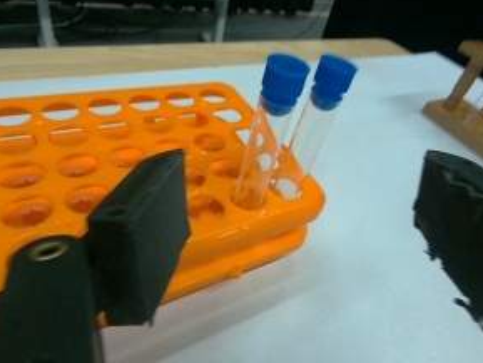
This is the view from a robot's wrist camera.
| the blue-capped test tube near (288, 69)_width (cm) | 1.4 |
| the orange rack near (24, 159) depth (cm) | 16.2 |
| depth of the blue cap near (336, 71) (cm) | 14.4 |
